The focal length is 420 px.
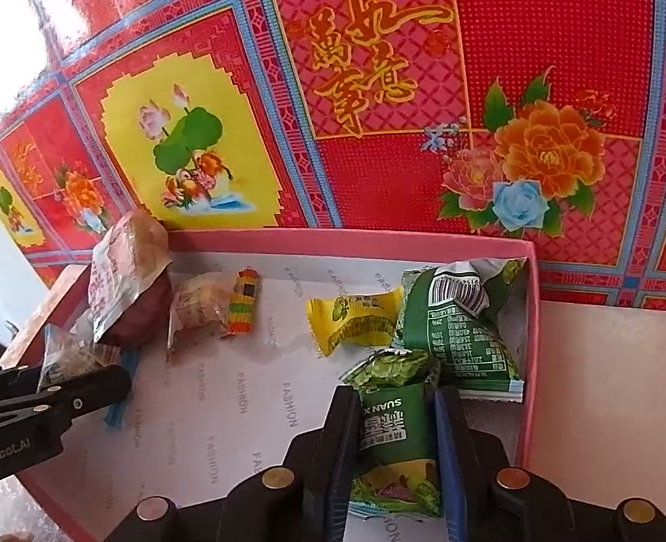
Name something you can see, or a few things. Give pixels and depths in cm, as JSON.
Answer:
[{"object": "green snack packet", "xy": [394, 441], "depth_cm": 10.4}, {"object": "larger green packet", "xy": [459, 326], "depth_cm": 13.2}, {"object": "yellow candy", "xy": [350, 319], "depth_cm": 17.1}, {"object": "striped candy", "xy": [246, 302], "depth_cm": 21.5}]

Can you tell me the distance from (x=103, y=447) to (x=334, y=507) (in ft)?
0.551

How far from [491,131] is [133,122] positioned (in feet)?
0.589

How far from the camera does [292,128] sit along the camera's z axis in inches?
6.64

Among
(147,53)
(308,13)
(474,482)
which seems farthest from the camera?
(147,53)

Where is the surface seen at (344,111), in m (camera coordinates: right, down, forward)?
(0.003, -0.062, 0.154)

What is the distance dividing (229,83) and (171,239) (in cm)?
12.2

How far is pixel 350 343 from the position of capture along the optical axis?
0.600ft

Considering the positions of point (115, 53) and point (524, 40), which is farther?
point (115, 53)

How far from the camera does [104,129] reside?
209 millimetres

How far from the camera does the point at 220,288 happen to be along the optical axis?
215 mm

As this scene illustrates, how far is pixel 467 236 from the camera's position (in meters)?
0.169

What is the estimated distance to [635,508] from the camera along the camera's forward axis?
5.4 centimetres

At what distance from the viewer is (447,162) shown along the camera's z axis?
0.153 m

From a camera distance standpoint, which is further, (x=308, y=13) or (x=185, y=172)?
(x=185, y=172)

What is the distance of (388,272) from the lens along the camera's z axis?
198 mm

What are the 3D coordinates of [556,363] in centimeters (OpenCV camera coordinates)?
(9.0, 3.7, 14.8)

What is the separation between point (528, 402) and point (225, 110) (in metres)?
0.168
